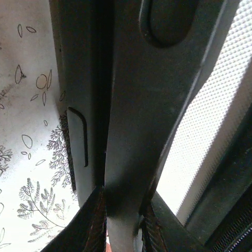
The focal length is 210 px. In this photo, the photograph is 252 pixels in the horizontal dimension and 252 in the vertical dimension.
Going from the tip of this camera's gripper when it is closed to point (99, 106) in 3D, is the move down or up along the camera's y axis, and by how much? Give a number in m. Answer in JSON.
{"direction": "up", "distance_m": 0.041}

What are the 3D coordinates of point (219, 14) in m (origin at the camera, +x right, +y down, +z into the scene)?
(0.018, -0.021, 0.040)

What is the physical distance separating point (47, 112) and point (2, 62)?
38 millimetres

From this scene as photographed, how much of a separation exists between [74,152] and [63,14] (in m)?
0.076

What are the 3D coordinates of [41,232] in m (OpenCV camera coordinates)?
(-0.063, 0.080, 0.149)

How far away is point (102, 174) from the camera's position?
0.393 ft

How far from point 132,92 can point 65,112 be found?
0.251 feet

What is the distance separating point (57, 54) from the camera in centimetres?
10.3

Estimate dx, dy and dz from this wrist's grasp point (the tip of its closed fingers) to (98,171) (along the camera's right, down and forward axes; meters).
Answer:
(-0.015, -0.007, 0.022)

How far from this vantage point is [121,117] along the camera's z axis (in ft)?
0.222

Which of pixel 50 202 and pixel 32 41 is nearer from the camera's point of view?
pixel 32 41

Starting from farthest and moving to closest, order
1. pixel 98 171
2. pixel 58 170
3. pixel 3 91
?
pixel 58 170
pixel 98 171
pixel 3 91

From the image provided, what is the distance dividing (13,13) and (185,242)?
9.8cm

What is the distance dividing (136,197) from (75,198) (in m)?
0.122

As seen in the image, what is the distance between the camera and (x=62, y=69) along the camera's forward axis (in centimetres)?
10.9

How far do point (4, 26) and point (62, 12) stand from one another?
0.073 feet

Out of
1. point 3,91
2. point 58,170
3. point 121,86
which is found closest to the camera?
point 121,86

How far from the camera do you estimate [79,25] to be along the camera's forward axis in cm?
7.3

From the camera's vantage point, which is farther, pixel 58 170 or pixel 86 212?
pixel 58 170

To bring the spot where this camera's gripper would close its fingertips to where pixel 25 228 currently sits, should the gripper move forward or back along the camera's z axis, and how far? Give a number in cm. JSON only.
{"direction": "forward", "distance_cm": 3.5}

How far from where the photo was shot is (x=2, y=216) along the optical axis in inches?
4.27

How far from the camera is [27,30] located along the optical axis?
0.274 feet

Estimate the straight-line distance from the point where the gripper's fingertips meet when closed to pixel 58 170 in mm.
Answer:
65

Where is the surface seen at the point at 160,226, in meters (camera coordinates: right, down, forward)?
(0.011, 0.031, 0.063)

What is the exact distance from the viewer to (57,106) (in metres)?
0.117

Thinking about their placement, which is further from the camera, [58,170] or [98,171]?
[58,170]

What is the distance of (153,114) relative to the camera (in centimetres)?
5.8
